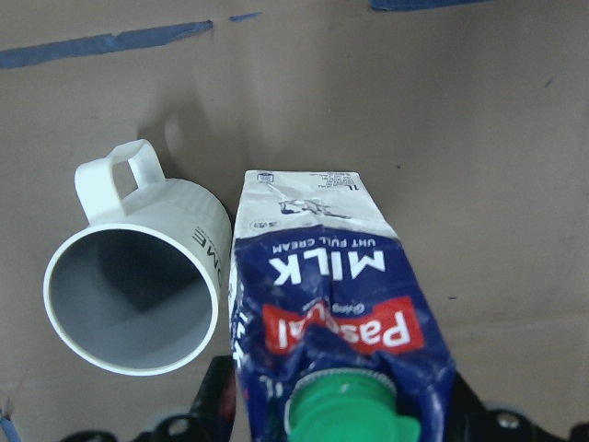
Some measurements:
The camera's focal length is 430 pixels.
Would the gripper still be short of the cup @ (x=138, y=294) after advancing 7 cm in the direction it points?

Yes

